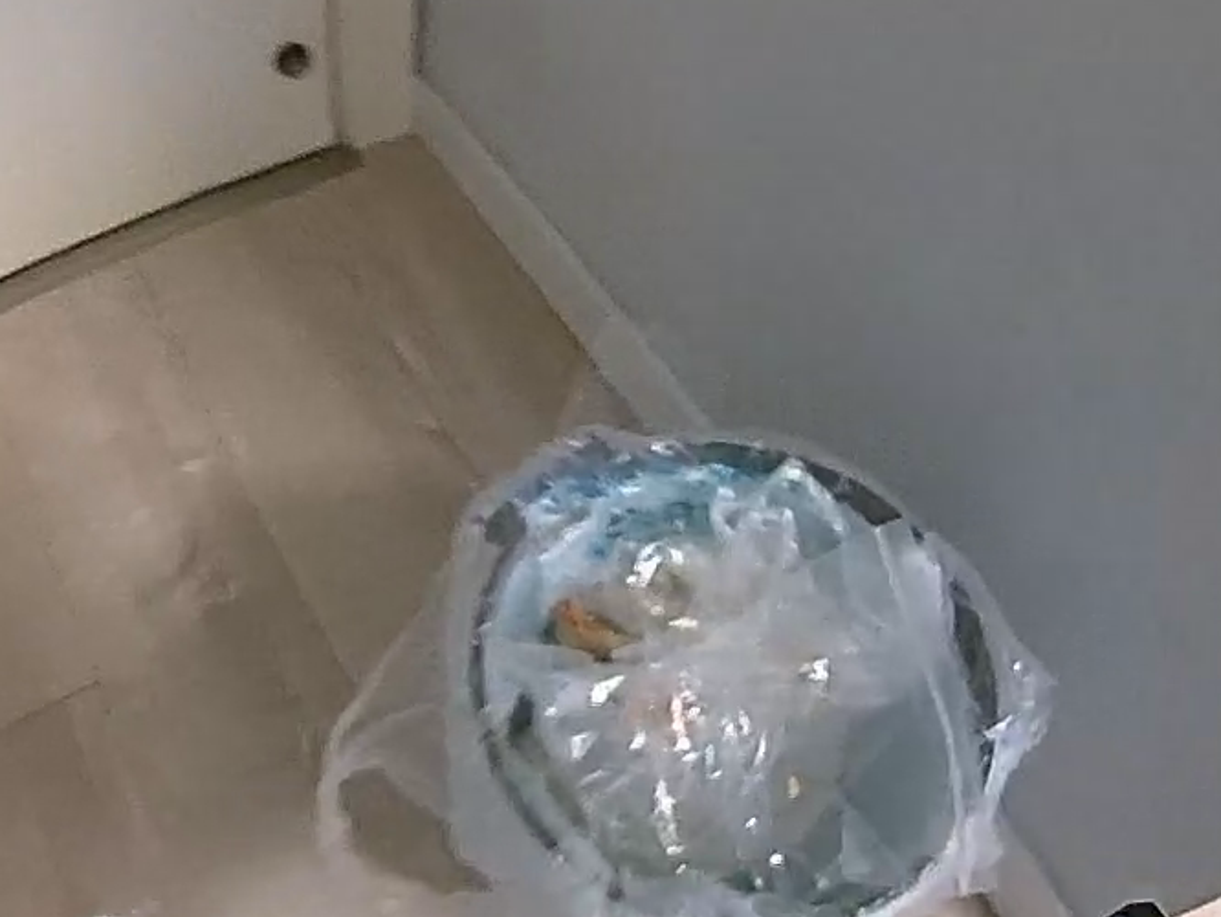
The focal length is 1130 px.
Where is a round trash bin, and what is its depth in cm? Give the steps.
Location: (945, 831)
Opposite edges: (445, 569), (976, 889)
Size in pixels = √((976 - 445)² + (889 - 569)²) = 620 px
Physical size ≈ 25.6 cm
Depth = focal length · physical size / size in pixels = 1130 · 25.6 / 620 = 46.7 cm
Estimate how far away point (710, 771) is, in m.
0.453
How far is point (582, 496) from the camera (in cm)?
50.2
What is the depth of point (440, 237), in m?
0.972
